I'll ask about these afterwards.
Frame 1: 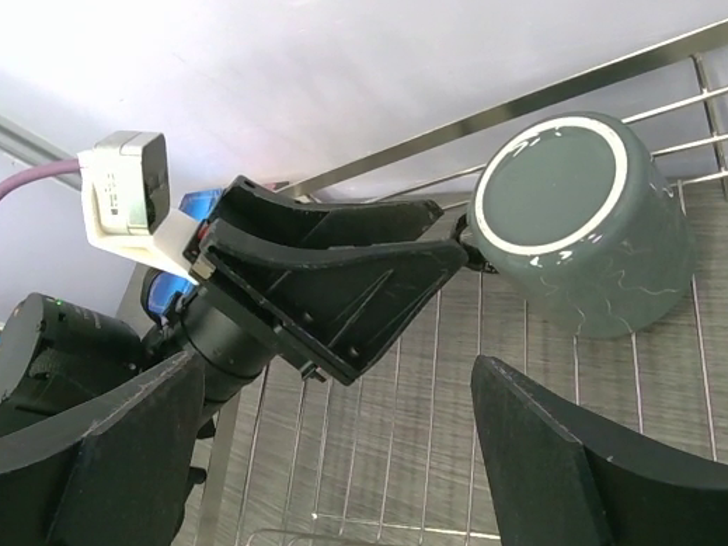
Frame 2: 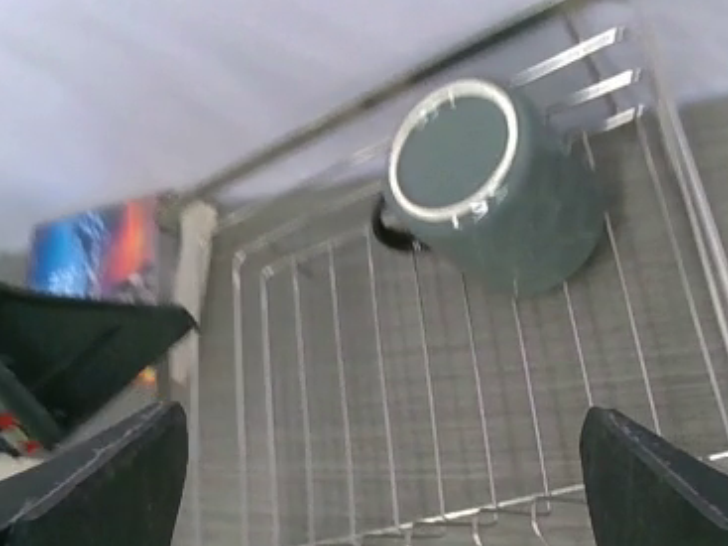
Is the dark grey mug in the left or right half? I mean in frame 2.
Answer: right
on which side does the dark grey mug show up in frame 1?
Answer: right
